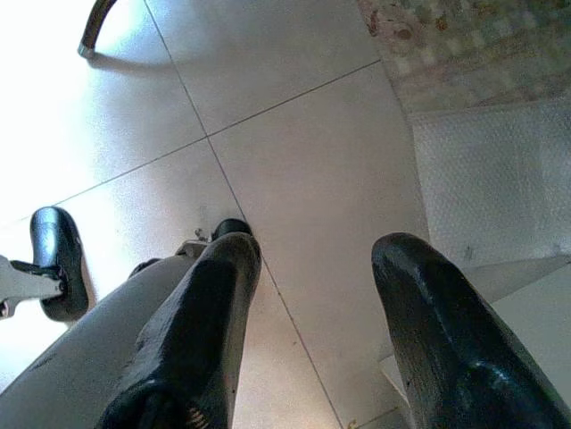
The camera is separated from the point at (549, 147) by 669 mm.
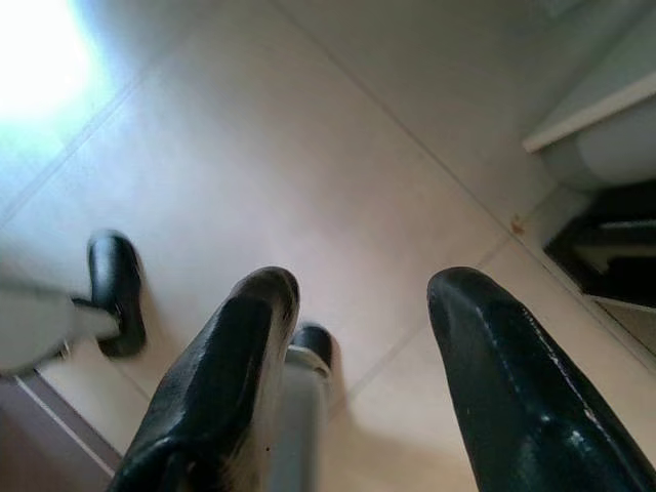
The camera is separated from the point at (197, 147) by 645 mm.
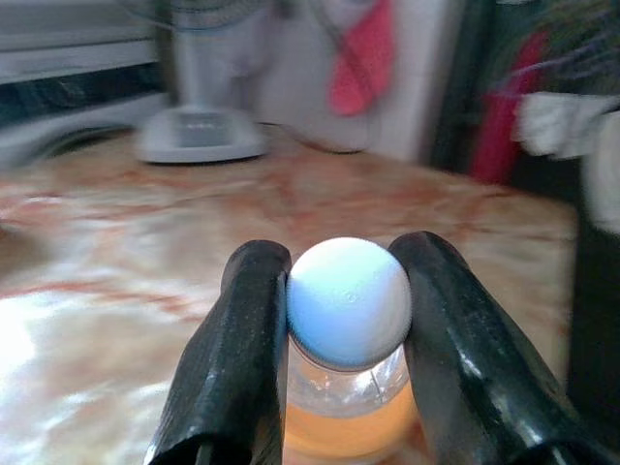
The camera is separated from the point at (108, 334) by 386 mm.
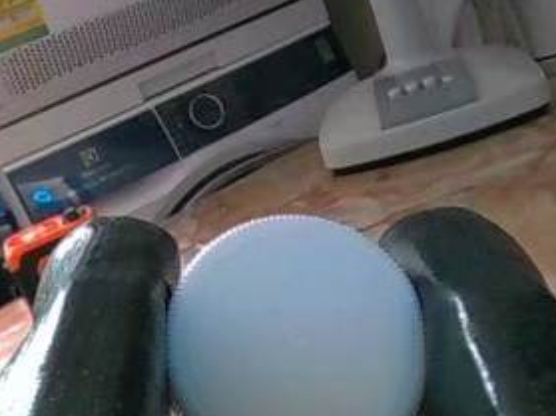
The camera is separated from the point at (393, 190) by 746 mm.
